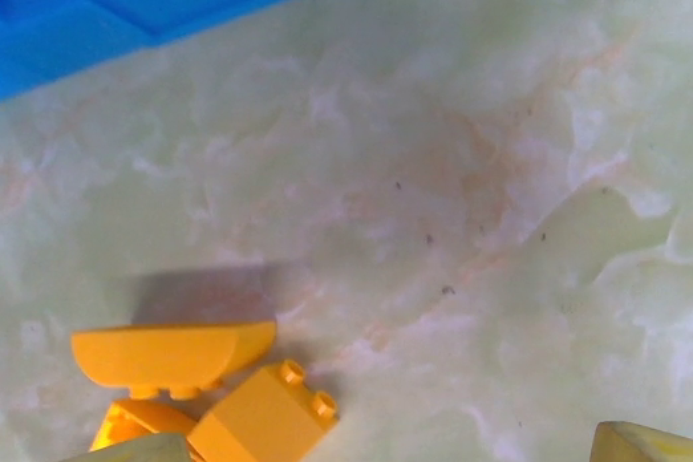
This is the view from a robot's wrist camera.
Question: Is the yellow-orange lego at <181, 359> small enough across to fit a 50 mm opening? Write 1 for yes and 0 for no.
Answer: 1

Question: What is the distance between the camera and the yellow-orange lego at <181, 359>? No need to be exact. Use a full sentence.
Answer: The camera sees the yellow-orange lego at <181, 359> at a depth of 0.17 m.

